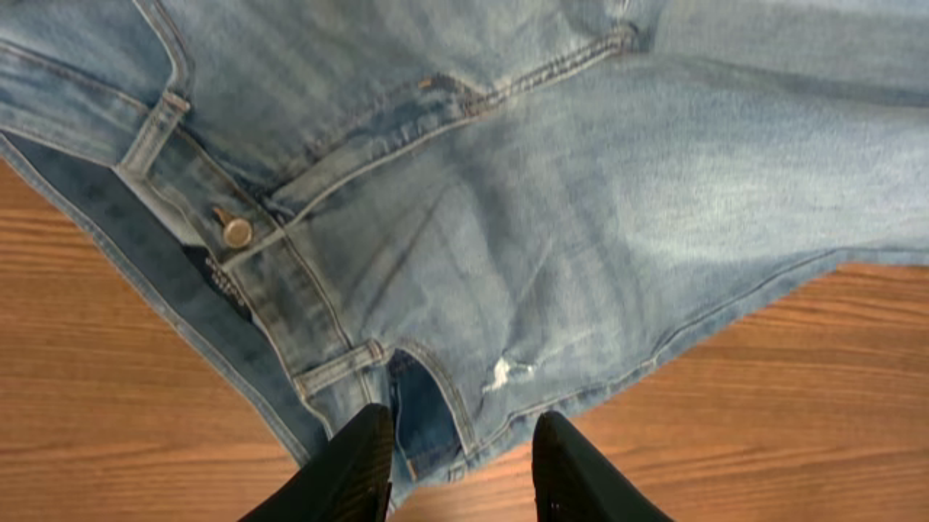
<question>The jeans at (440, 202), relative to the gripper: left side or right side?</question>
<answer>left</answer>
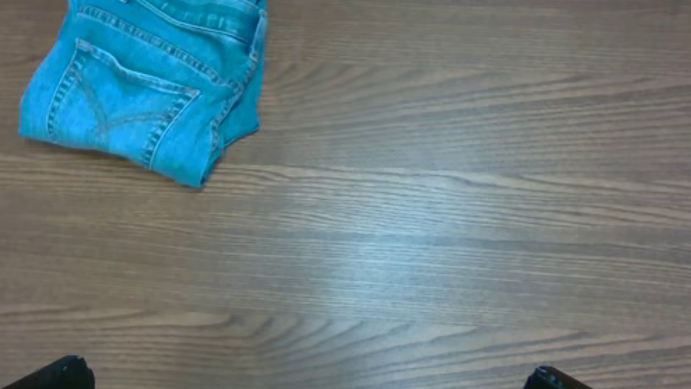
<question>The jeans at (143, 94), relative to the gripper: left side or right side?</question>
<answer>left</answer>
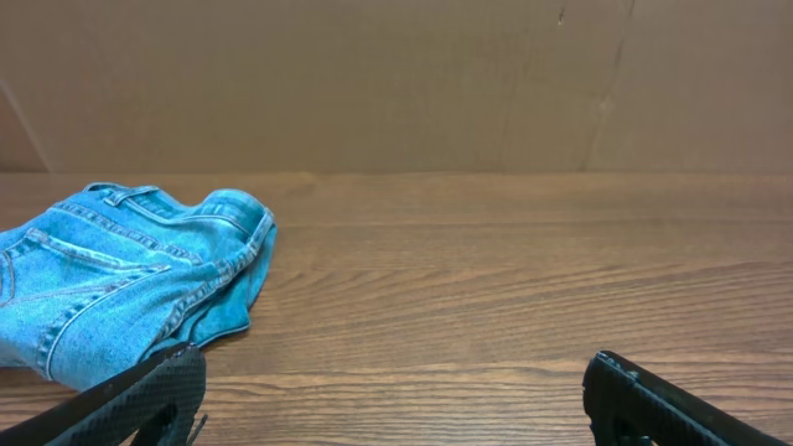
<question>The waistband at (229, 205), relative to the gripper: left side or right side?</question>
<answer>left</answer>
